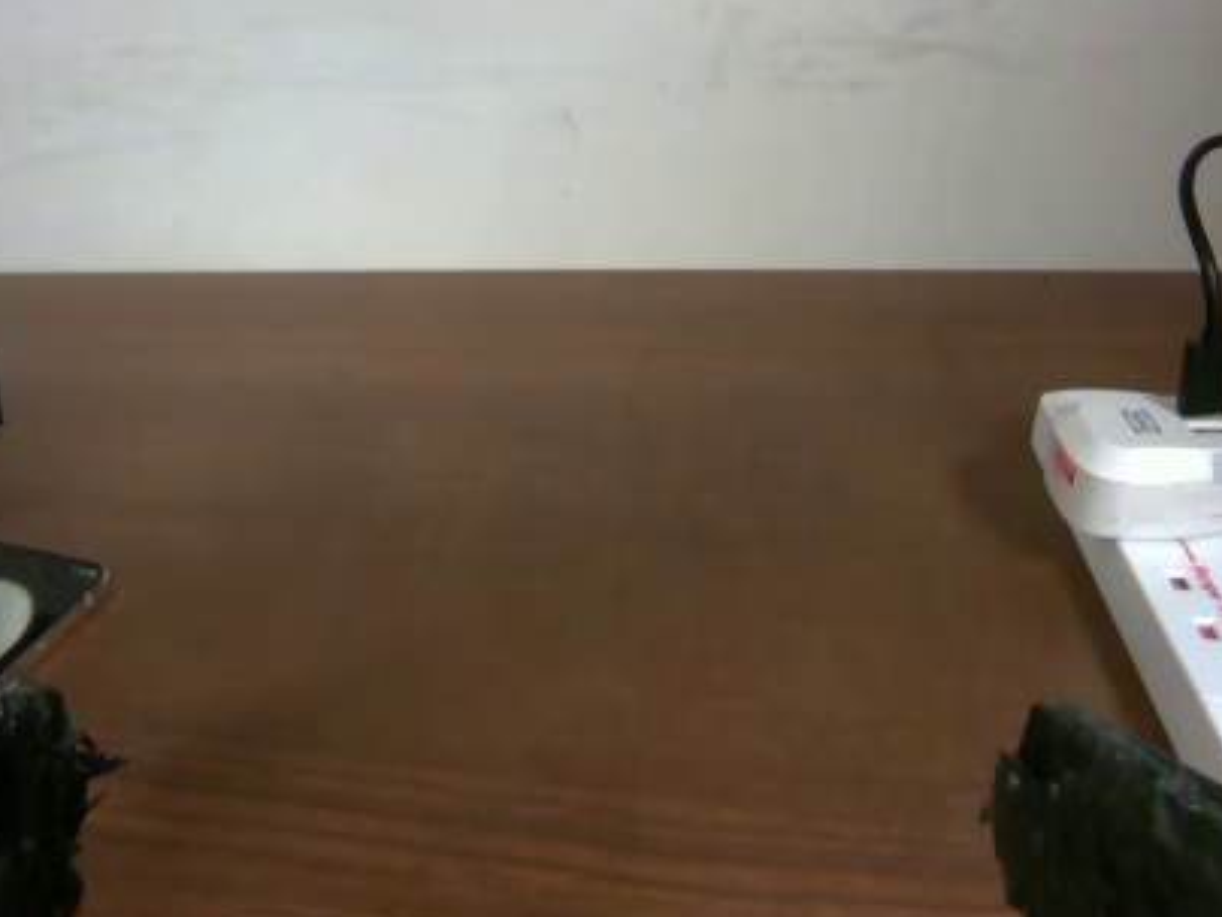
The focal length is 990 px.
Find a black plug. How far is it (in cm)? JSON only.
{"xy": [1208, 373], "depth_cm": 33.2}
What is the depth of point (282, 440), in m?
0.48
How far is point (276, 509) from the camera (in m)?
0.43
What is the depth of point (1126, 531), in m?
0.33
